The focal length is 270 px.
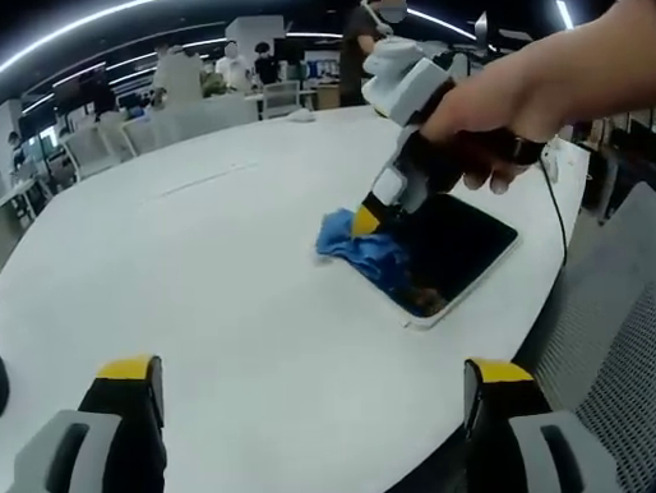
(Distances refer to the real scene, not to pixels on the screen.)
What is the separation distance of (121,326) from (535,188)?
0.766 m

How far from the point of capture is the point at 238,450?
141 mm

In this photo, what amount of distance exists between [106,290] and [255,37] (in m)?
5.415

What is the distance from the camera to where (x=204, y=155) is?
2.547 feet

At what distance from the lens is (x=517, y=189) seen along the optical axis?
0.448 metres

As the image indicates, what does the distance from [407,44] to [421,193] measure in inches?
5.39

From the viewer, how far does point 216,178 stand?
571 millimetres

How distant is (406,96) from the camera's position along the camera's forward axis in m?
0.187

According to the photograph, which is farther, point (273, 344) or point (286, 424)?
point (273, 344)

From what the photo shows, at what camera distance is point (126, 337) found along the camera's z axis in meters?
0.218

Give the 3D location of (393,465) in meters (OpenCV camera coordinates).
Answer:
(0.046, 0.141, 0.129)

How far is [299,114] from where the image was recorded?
3.342 ft

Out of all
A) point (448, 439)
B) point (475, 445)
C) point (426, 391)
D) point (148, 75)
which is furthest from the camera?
point (148, 75)

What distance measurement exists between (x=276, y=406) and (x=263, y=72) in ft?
12.869

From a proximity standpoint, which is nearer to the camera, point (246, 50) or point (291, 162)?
point (291, 162)

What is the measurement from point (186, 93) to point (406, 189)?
7.790 feet

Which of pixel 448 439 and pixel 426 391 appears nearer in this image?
pixel 448 439

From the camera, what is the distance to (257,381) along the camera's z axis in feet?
0.618

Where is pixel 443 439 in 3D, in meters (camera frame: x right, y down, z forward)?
(0.082, 0.131, 0.138)

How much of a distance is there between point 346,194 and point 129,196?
58.4cm

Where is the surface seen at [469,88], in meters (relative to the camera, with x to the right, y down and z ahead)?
(0.102, -0.113, 0.150)

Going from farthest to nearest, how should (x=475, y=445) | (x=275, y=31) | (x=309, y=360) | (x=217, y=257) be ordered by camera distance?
1. (x=275, y=31)
2. (x=217, y=257)
3. (x=309, y=360)
4. (x=475, y=445)

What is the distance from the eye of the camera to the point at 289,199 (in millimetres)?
438
